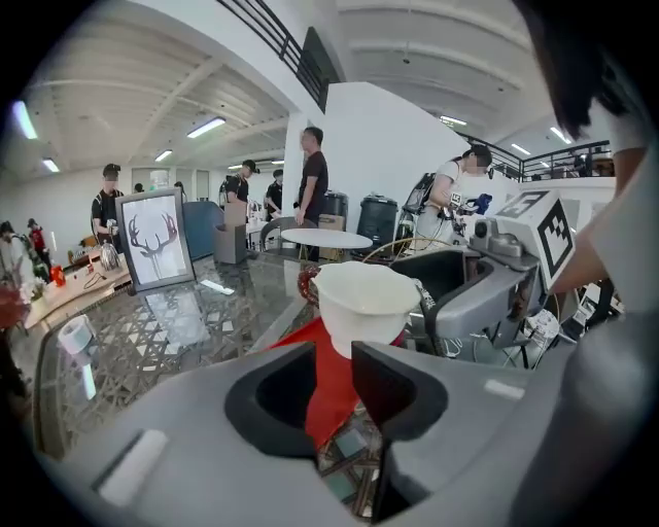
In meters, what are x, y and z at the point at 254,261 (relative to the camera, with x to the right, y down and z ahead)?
(-0.216, -0.007, 0.414)

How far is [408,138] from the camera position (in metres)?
2.16

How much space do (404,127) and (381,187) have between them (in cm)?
126.8

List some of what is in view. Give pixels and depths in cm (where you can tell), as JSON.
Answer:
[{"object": "red tray", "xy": [327, 383], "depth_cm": 13.6}, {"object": "white cup", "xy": [365, 303]}]

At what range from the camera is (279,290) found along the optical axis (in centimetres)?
29.9

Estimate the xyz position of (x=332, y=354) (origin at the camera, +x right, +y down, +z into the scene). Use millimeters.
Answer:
(1, 108, 170)

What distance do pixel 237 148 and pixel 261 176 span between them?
1265 millimetres

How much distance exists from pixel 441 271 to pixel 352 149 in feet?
10.39

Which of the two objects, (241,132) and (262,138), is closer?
(241,132)

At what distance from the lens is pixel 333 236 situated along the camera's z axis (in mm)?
850

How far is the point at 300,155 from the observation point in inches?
85.02

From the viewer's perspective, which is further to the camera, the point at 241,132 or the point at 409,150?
the point at 241,132

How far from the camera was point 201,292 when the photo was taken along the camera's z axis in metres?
0.25

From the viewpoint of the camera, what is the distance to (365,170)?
8.365 feet

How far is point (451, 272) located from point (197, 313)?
1.247ft

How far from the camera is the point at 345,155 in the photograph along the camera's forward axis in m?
2.56

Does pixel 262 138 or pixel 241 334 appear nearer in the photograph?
pixel 241 334

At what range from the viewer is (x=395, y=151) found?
7.553 feet
